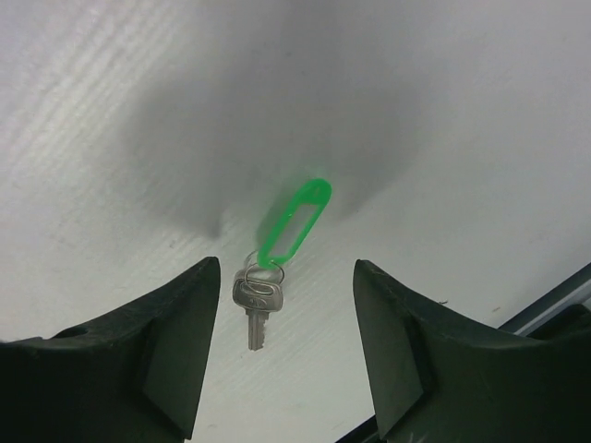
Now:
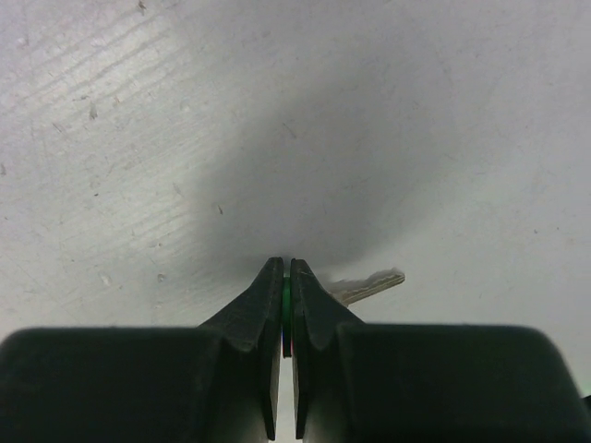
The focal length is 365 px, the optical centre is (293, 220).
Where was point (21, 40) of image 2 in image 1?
out of view
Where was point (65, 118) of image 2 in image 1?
out of view
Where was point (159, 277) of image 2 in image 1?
out of view
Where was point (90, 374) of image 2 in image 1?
on the gripper
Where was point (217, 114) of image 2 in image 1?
out of view
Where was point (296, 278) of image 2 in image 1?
on the gripper
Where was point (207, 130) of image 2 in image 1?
out of view
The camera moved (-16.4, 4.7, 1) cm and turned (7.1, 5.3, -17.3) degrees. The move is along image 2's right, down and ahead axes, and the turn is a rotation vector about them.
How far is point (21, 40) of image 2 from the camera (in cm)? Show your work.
Same point in image 1: out of view, so can't triangulate
Depth by eye ~ 10.4 cm
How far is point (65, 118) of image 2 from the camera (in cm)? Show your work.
Same point in image 1: out of view, so can't triangulate
Depth by eye ~ 11.5 cm
